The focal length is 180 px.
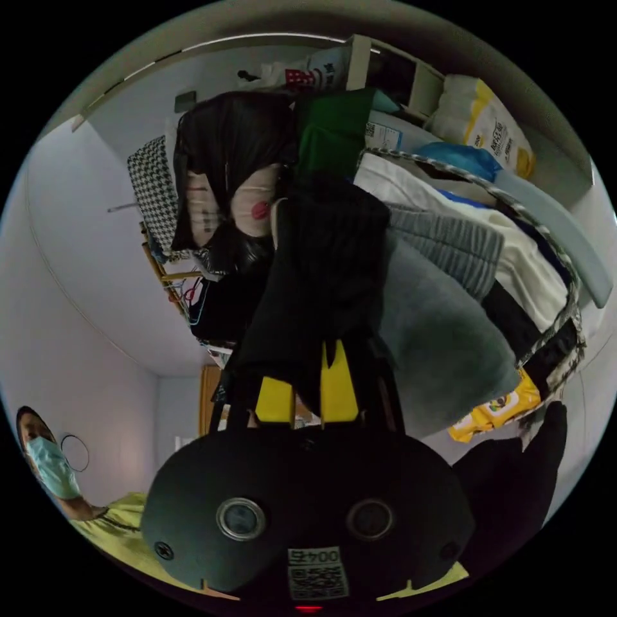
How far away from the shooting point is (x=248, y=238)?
0.674 meters

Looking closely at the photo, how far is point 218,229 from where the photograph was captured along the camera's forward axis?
0.643m

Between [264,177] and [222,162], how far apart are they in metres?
0.158

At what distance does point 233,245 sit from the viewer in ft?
2.313

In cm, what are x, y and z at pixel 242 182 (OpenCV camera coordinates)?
(-22.8, -43.8, 47.9)

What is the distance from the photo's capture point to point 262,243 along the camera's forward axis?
69.5 centimetres

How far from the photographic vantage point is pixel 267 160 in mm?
432

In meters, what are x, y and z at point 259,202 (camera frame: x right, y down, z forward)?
(-0.181, -0.393, 0.552)

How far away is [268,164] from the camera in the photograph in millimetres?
448

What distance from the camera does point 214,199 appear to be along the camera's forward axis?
0.531m

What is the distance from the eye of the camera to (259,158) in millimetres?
420

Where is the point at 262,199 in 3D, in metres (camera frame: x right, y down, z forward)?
(-0.171, -0.402, 0.547)

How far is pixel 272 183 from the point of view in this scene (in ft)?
1.686

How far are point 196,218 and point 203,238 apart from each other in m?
0.096
